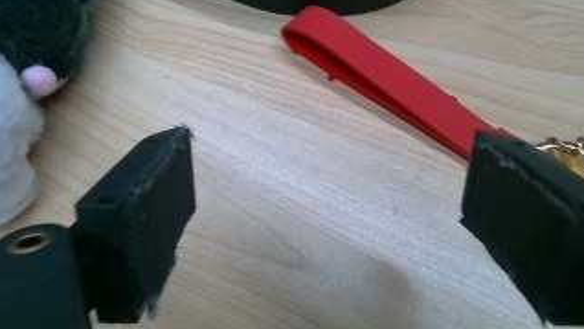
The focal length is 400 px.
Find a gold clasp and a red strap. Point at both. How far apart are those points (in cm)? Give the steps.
Gold clasp: at (581, 157), depth ≈ 14.0 cm
Red strap: at (390, 79), depth ≈ 15.1 cm
Offset in the image plane ≈ 7.1 cm
Depth offset = 15.1 - 14.0 = 1.1 cm
Total distance = sqrt(offset in the image plane^2 + depth offset^2) = sqrt(7.1^2 + 1.1^2) = 7.2 cm
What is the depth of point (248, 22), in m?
0.179
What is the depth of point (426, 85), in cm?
15.2
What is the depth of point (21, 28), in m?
0.125
